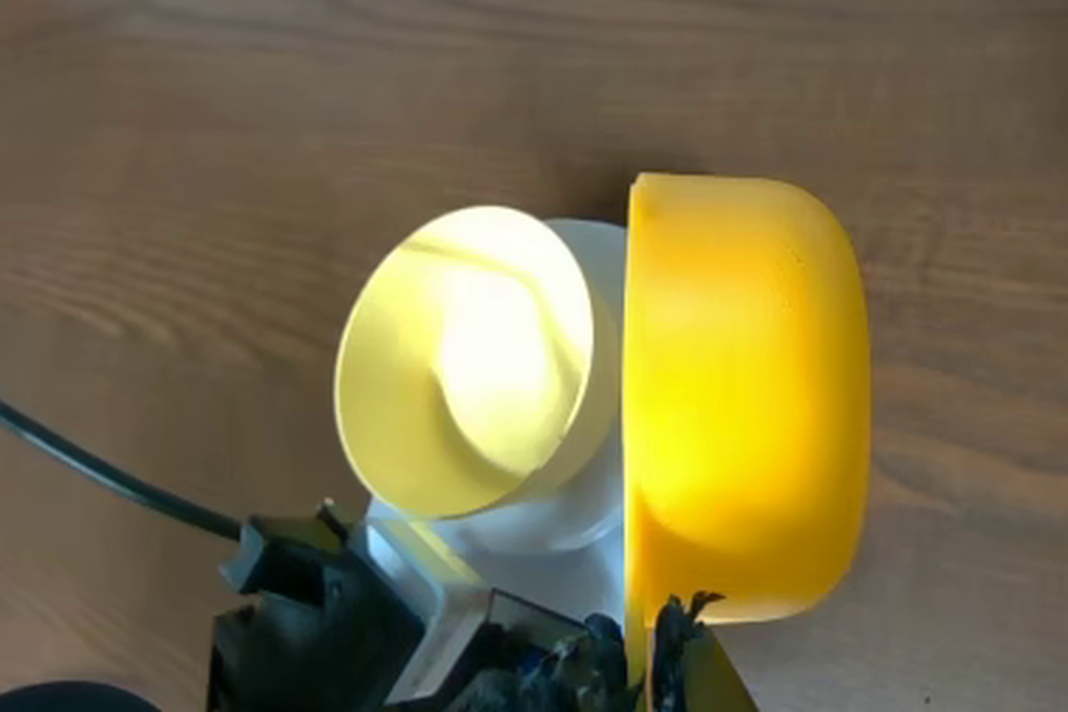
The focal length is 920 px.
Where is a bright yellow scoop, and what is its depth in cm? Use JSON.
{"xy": [747, 320], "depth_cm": 10.0}
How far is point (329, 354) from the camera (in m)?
0.489
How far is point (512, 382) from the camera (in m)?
0.374
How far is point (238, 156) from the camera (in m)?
0.570
